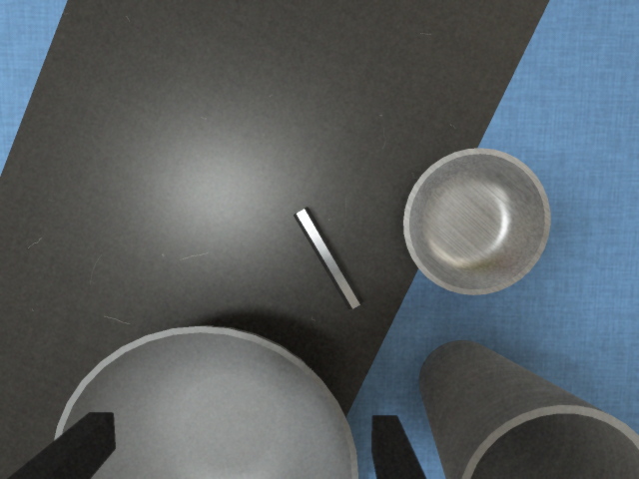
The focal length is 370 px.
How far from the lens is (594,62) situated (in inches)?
8.15

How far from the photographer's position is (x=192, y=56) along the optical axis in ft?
0.68

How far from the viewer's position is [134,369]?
0.640ft

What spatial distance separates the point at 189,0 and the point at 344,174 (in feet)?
0.42

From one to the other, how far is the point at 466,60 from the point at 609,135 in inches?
3.61

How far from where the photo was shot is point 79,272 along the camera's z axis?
0.22m

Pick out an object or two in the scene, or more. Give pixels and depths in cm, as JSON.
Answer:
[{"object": "cup", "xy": [508, 397], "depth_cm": 14.1}, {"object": "bowl", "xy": [215, 410], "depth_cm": 22.0}]

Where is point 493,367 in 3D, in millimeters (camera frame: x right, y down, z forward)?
(80, 59, 170)

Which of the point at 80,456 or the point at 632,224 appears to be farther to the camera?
the point at 632,224

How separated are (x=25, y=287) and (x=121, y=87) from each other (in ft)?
0.42

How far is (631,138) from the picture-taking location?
0.691 ft

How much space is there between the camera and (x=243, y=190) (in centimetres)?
21.3

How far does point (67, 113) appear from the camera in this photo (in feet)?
0.69

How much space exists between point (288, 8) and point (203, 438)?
25.2cm

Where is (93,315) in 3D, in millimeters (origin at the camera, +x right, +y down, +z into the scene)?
(-133, 45, 219)

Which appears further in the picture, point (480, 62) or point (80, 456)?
point (480, 62)

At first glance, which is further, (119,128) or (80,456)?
(119,128)

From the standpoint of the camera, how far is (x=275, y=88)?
0.21 meters
